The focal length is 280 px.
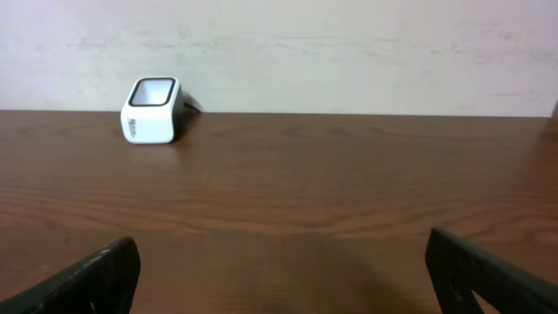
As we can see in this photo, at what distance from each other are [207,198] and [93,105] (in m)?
0.44

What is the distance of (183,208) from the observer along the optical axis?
0.35 metres

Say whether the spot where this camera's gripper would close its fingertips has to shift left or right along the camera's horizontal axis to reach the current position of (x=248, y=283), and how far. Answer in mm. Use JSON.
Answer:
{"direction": "left", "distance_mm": 27}

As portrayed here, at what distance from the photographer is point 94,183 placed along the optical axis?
40.2 centimetres

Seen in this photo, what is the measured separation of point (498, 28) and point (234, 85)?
495 millimetres

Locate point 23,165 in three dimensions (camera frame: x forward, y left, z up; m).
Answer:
(0.444, 0.400, -0.015)

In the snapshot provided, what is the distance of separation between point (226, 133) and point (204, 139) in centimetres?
4.2

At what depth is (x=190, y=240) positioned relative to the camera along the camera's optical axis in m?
0.31

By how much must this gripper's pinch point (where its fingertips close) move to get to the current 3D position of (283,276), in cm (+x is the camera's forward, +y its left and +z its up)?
(17.6, -0.7, -8.1)

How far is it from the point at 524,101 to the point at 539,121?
0.157ft

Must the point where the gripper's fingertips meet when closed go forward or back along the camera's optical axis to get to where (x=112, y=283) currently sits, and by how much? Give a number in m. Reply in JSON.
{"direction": "back", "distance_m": 0.017}

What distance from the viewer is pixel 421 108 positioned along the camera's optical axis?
0.58 m

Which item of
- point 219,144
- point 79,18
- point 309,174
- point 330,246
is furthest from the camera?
point 79,18

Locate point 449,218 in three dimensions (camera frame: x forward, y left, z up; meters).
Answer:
(0.332, -0.205, -0.074)

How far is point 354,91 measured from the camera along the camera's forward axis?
0.57 metres

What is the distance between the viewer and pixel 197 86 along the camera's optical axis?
0.59 meters

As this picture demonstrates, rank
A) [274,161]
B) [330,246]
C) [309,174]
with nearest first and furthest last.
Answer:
[330,246], [309,174], [274,161]

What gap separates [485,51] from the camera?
52.0 centimetres

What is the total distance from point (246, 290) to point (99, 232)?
0.622 ft

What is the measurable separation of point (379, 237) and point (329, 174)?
0.412 feet

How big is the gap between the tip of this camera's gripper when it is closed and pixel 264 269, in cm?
20.0

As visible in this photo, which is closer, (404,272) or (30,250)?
(404,272)

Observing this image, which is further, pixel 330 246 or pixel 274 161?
pixel 274 161

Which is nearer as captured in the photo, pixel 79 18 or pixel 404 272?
pixel 404 272

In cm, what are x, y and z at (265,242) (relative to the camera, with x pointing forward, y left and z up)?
(30.6, 1.2, -9.4)

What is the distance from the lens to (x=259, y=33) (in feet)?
1.73

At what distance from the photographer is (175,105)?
0.50 meters
